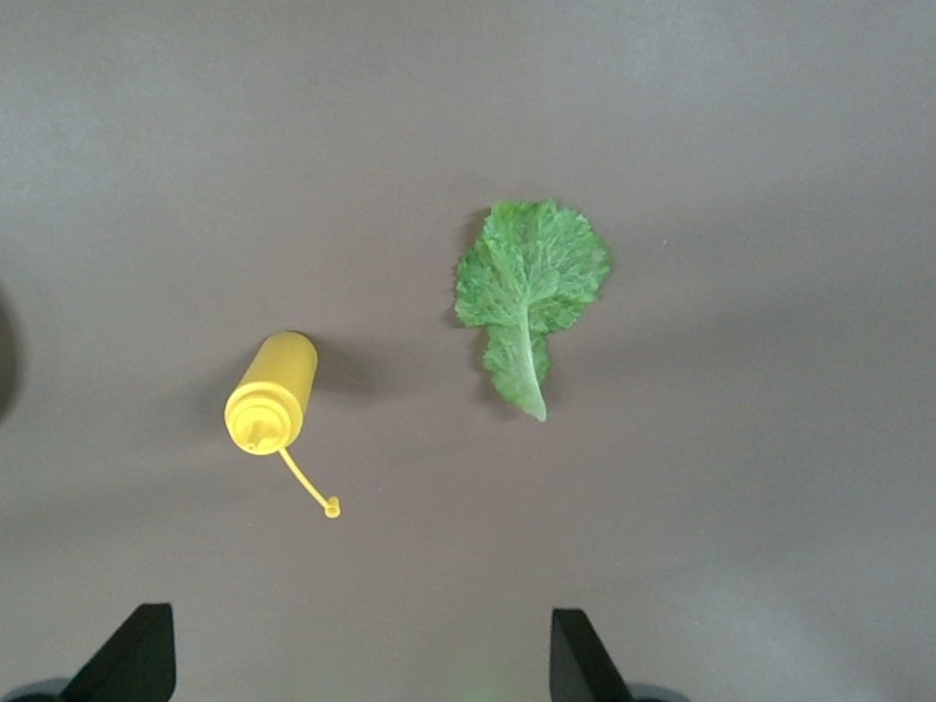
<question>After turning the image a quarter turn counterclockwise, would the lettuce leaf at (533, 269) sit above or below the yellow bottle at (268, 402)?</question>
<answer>Above</answer>
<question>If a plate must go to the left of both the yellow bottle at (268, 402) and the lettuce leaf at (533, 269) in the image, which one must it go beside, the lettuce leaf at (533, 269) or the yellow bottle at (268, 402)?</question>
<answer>The yellow bottle</answer>
